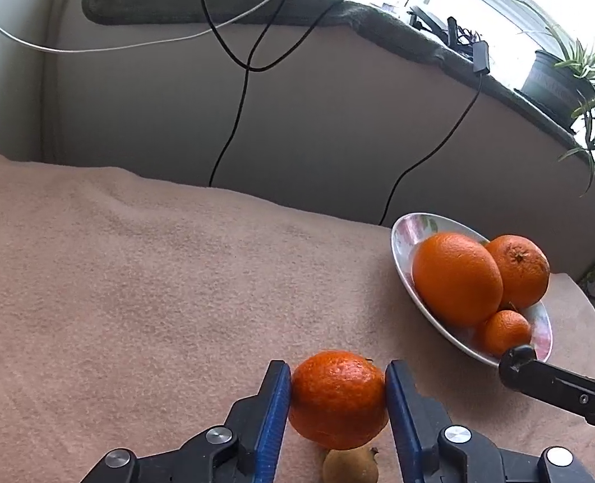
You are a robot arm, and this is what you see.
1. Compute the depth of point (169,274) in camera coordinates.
~8.1 in.
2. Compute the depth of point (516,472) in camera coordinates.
~2.1 in.
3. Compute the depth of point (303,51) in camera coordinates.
~13.5 in.
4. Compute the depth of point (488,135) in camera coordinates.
~16.8 in.
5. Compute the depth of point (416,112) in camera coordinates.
~15.7 in.
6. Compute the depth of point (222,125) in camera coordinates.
~15.2 in.
